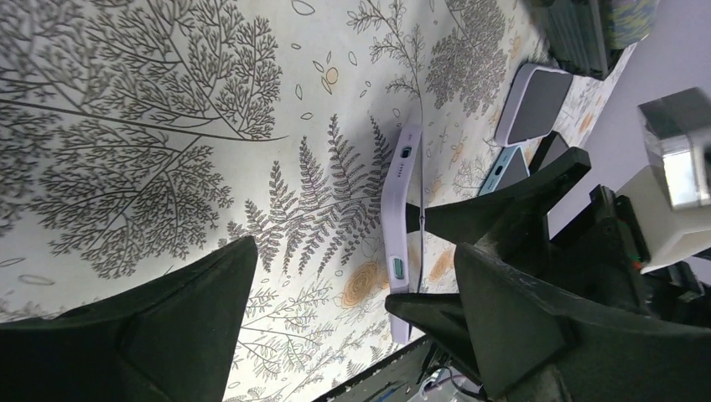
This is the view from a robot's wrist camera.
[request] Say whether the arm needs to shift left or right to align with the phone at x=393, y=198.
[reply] right
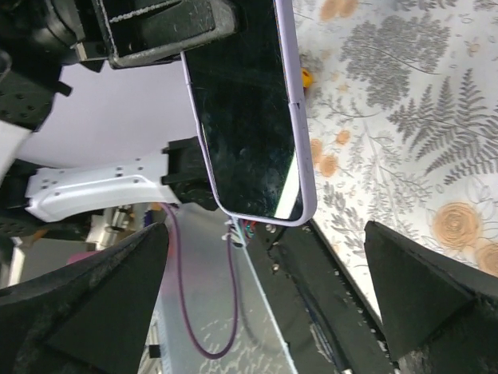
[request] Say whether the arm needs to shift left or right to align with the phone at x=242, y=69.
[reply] left
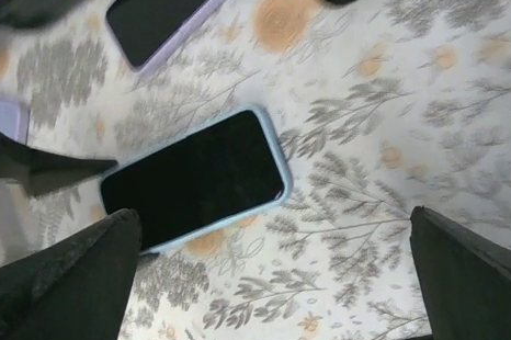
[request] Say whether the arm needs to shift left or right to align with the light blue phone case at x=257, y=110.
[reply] left
